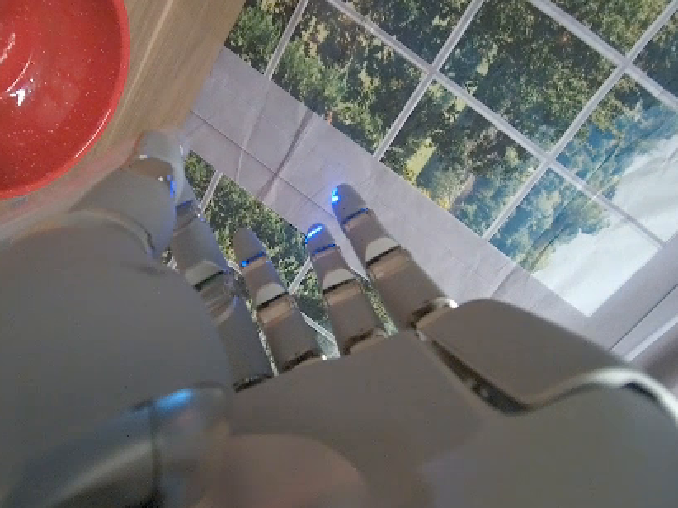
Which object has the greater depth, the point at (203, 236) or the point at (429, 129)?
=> the point at (429, 129)
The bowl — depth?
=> 9.6 in
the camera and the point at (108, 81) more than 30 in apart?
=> no
